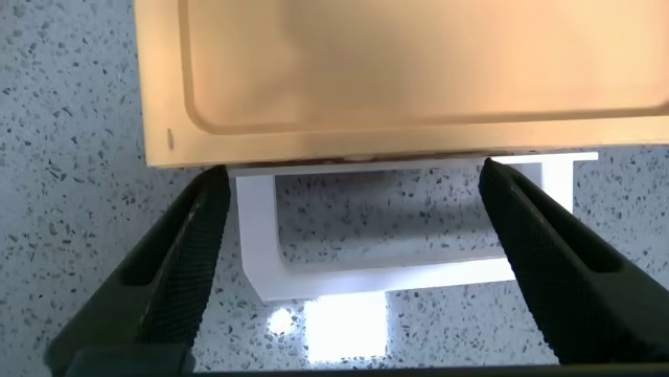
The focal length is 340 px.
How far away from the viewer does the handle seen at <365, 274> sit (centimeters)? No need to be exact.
around 14cm
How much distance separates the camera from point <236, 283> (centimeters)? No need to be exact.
around 18cm
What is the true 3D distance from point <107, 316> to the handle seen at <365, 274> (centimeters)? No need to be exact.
around 10cm
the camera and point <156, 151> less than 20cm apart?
yep
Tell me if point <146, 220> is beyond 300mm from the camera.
nope
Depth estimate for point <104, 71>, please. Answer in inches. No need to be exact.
around 7in
